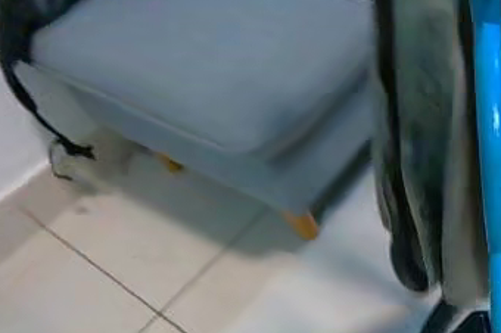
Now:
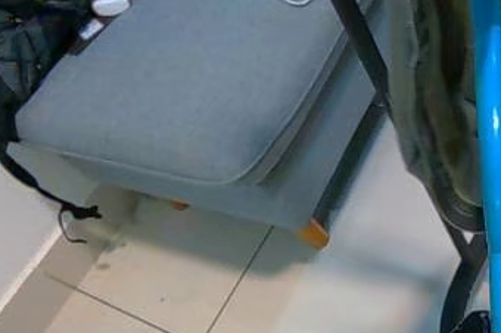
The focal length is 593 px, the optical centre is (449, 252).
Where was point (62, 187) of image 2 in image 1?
[61, 120]
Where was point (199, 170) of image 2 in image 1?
[212, 131]
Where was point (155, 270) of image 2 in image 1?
[133, 226]
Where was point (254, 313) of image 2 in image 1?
[224, 291]
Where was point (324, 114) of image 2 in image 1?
[348, 109]
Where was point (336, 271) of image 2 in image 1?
[319, 268]
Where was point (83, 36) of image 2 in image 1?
out of view
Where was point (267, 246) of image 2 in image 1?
[253, 228]
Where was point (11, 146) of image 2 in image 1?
[19, 65]
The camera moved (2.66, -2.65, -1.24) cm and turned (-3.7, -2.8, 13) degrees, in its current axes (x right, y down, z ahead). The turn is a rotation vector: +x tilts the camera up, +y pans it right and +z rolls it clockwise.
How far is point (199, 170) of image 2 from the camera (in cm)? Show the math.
In image 1: (212, 131)
Lens distortion: small
With the camera's turn undone = (212, 131) rotated by (3.7, 2.8, -13) degrees = (217, 147)
Parallax in y = 147 - 170 = -23 px
Pixels from centre = 147 - 252 = -105 px
Depth = (focal length * move down - pixels from centre * move ahead) / parallax = (593 * (-2.65) - (-105) * (-1.24)) / (-23) = (-1571.45 - 130.2) / (-23) = -1701.65 / (-23) = 74.0 cm
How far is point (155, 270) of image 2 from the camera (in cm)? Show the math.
In image 1: (133, 226)
Lens distortion: small
With the camera's turn undone = (133, 226) rotated by (3.7, 2.8, -13) degrees = (167, 256)
Parallax in y = 256 - 270 = -14 px
Pixels from centre = 256 - 252 = 4 px
Depth = (focal length * move down - pixels from centre * move ahead) / parallax = (593 * (-2.65) - 4 * (-1.24)) / (-14) = (-1571.45 - (-4.96)) / (-14) = -1566.49 / (-14) = 111.9 cm
